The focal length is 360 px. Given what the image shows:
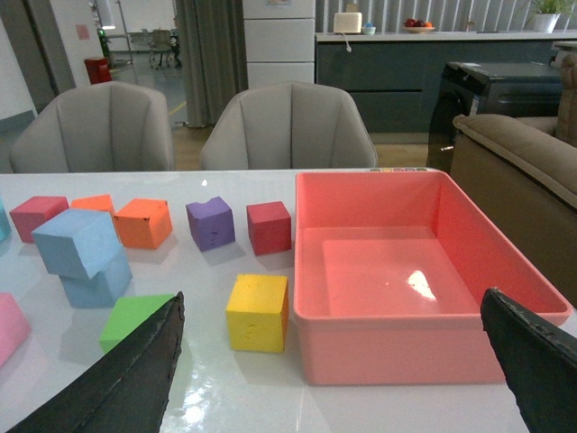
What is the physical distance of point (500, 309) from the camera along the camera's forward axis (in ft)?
0.30

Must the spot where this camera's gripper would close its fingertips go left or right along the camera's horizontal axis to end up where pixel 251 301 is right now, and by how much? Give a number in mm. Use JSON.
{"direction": "left", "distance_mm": 48}

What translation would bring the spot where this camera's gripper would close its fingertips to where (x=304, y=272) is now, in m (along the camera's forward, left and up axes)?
(0.433, -0.015, -0.055)

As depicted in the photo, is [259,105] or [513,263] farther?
[259,105]

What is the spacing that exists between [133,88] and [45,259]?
0.79 metres

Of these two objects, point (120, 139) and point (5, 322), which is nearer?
point (5, 322)

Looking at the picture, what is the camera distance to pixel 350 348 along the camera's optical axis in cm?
33.7

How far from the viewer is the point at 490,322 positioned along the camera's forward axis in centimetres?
9.5

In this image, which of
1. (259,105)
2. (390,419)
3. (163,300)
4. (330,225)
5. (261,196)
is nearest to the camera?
(390,419)

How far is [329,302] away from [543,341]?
410 mm

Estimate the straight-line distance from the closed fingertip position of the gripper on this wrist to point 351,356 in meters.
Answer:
0.27

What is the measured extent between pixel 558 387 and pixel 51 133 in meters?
1.28

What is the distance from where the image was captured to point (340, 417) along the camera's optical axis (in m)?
0.34

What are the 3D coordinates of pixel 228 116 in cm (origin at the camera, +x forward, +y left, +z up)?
(101.9, 17.2, 29.5)

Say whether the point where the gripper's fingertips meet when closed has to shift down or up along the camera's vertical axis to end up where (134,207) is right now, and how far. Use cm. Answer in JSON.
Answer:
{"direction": "up", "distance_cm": 4.4}

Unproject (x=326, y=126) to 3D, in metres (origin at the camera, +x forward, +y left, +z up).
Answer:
(1.036, -0.109, 0.271)

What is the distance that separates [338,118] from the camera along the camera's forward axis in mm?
1020

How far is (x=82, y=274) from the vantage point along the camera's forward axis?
435 millimetres

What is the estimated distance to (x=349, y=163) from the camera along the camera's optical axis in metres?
1.00

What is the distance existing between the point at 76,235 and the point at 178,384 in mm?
203

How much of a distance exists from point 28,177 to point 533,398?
3.550 feet

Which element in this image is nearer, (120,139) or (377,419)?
(377,419)

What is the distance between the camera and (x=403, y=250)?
57.3 cm

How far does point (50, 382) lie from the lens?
0.38 m

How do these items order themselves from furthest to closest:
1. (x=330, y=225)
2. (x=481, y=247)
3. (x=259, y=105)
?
1. (x=259, y=105)
2. (x=330, y=225)
3. (x=481, y=247)

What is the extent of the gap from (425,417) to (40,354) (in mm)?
428

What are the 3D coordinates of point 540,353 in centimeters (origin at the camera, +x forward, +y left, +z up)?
(7.7, -5.5, -2.9)
